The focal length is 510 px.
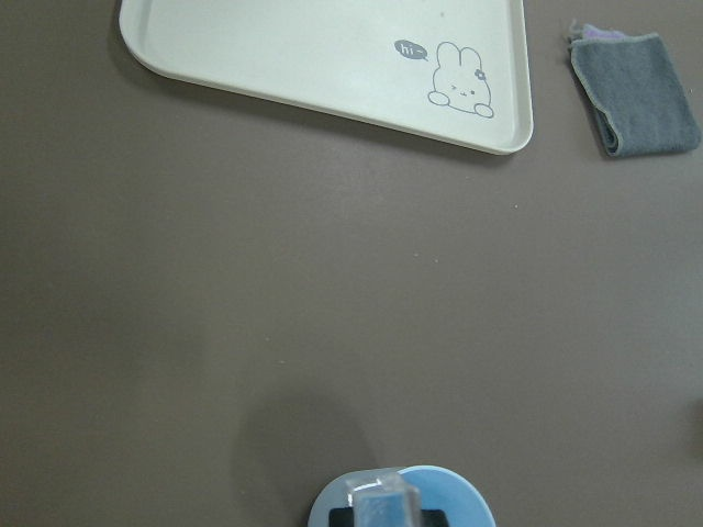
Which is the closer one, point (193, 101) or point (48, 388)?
point (48, 388)

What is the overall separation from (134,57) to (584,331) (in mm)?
367

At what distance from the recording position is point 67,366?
0.262 m

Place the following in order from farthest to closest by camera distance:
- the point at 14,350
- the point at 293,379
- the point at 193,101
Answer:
the point at 193,101 → the point at 293,379 → the point at 14,350

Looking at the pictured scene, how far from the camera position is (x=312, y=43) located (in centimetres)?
36.9

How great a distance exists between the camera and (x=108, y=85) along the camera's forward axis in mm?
309

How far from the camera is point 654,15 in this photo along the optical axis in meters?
0.537

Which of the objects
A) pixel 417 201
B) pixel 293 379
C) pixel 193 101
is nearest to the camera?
pixel 293 379

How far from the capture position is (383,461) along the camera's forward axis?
30.8 centimetres

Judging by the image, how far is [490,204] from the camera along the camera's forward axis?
390 mm

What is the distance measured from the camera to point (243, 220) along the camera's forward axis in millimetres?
316

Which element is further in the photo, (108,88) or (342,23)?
(342,23)

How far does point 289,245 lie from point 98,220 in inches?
4.32

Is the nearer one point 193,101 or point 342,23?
point 193,101

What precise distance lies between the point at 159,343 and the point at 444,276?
0.190 meters

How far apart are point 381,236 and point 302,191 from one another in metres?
0.061

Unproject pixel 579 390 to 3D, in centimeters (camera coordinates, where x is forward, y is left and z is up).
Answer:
(37.4, -16.6, -9.1)

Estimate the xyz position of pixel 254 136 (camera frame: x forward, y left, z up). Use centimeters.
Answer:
(33.5, 6.4, 8.5)

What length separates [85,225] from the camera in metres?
0.283

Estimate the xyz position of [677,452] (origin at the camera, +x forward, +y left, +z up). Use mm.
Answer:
(391, -250, -144)

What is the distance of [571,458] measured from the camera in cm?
35.6

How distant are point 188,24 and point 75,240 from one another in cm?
16.2

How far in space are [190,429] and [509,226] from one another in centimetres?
26.5
